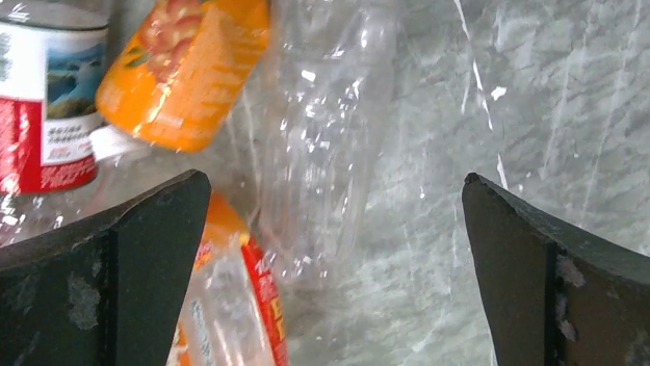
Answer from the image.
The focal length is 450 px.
Q1. Sweeping sideways from the photo's centre, which direction gets you to the edge without ever passing the white cap at pixel <112, 144>, right or left?
A1. Right

Q2. Rotate the picture 90 degrees clockwise: which edge, top or bottom, is the white cap at pixel <112, 144> now closer to?
A2. Top

Q3. In a y-up frame laid over the photo, is the y component of the offset vector from the small orange bottle at pixel <171, 86> toward the white cap at pixel <112, 144> negative or positive?
A3. Negative

